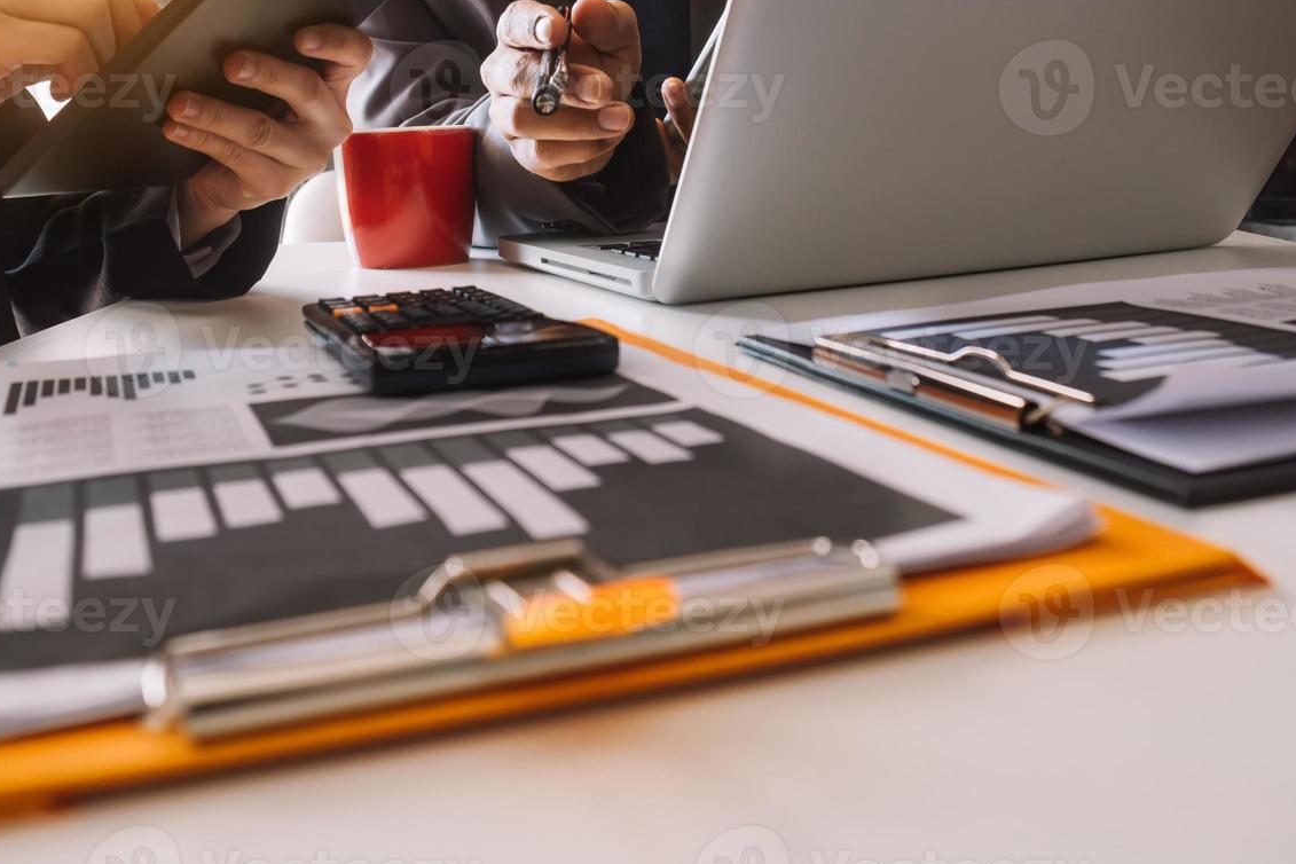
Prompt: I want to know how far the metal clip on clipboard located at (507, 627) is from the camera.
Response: Somewhere near 7.6 in.

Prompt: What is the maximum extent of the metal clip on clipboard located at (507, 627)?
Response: About 4.6 in, I think.

